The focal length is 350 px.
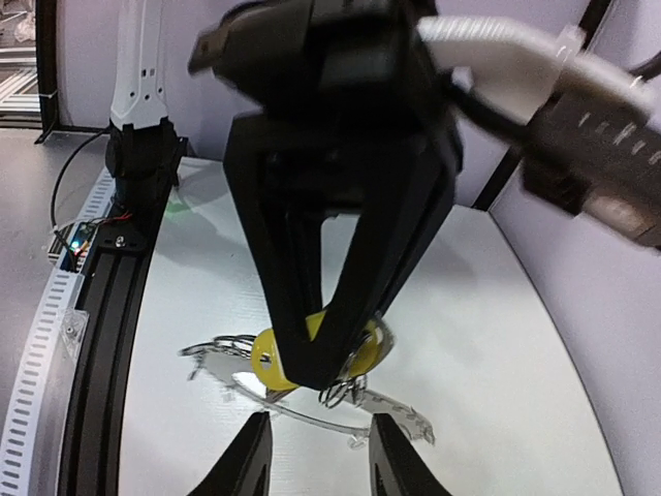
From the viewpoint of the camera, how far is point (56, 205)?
421 millimetres

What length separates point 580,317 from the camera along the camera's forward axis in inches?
21.70

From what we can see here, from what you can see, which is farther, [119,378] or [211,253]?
[211,253]

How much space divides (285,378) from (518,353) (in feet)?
1.726

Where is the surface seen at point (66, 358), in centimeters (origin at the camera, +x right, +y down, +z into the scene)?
(-26.6, 11.4, 29.0)

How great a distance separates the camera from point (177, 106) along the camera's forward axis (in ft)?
1.915

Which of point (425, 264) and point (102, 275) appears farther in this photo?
point (425, 264)

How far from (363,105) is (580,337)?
2.331 feet

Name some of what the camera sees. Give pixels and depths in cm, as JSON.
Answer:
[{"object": "yellow key", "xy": [271, 358], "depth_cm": 11.4}]

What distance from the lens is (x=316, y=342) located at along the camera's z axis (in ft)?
0.329

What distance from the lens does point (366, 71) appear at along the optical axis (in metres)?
0.064

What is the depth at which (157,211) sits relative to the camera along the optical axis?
0.471 metres

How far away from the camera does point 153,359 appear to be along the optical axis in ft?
1.082

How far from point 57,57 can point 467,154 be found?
2.861 ft

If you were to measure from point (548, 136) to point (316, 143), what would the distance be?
0.060m

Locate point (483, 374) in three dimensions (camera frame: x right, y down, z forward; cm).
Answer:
(23.2, 18.0, 44.8)

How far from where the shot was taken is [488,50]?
3.01 inches

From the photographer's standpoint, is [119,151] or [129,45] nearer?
[129,45]
